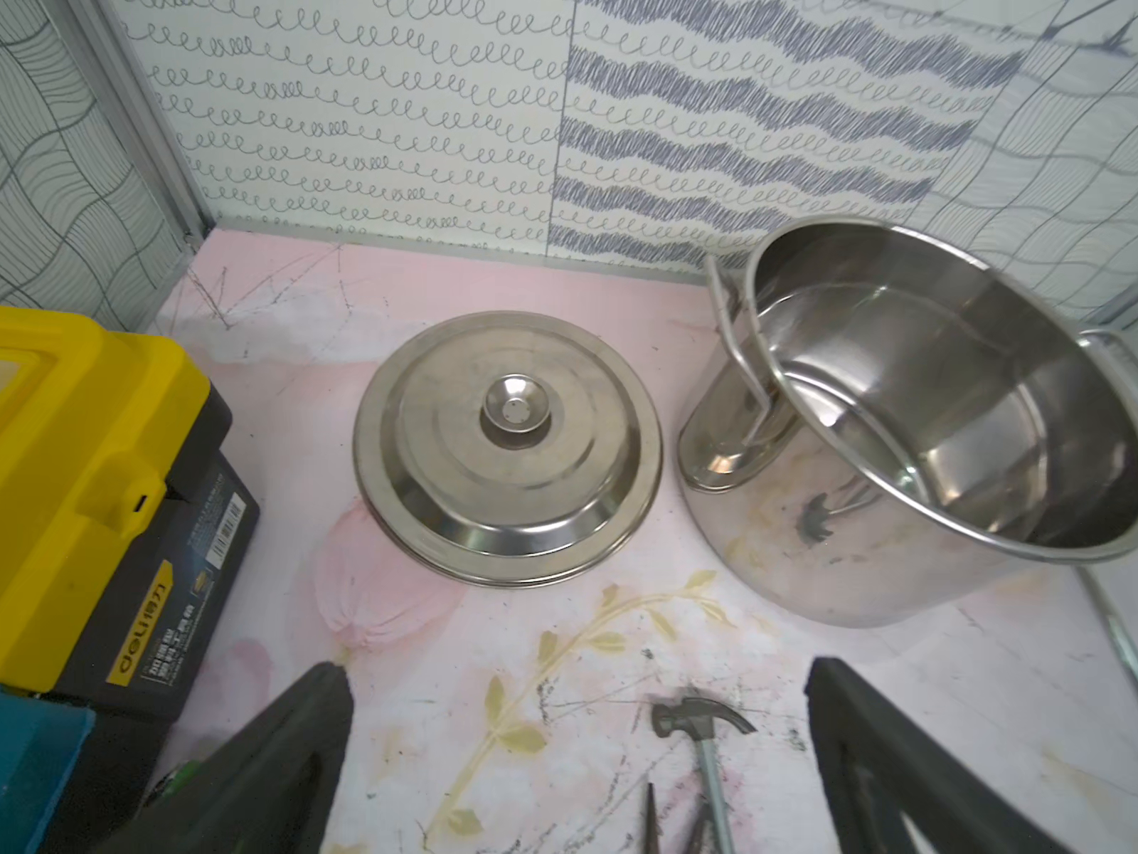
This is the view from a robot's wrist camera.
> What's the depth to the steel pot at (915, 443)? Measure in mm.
The steel pot at (915, 443) sits about 456 mm away.
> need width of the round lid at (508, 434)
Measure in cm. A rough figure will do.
That'd be about 26 cm.
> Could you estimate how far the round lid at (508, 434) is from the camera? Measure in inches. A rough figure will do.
Close to 15 in.
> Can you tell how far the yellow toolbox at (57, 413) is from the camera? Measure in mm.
I'd estimate 190 mm.
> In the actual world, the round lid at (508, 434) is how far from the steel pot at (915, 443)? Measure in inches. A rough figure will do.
~15 in
